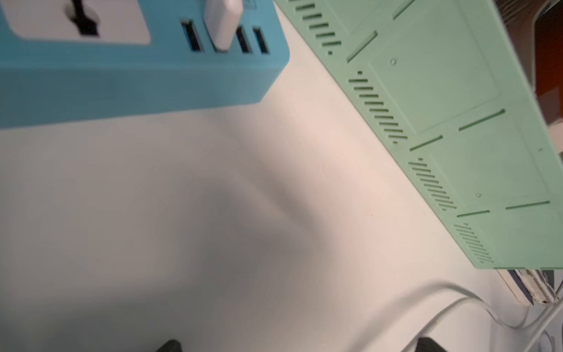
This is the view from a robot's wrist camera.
Q1. Is the spot at pixel column 70, row 163 farther from the camera than the spot at pixel column 419, row 303? (Y/N)
A1. N

Q2. Find the distance between the spot at pixel column 526, row 3 and the camera. In m, please.
A2. 0.189 m

Q3. Please give distance of the spot at pixel column 319, row 107 from the spot at pixel column 70, row 163. In m, please.
A3. 0.134 m

Q4. how far away is the spot at pixel column 385, row 142 from the camera in this shot
In m, please.
A4. 0.194 m

Q5. Which is closer to the camera if you compare the spot at pixel column 138, row 280 and the spot at pixel column 319, row 107?
A5. The spot at pixel column 138, row 280

Q6. The spot at pixel column 143, row 23 is how far from the camera? In m, please.
A6. 0.091 m

Q7. What's the straight distance from the spot at pixel column 419, row 303 over to the spot at pixel column 526, row 3? In m, please.
A7. 0.234 m

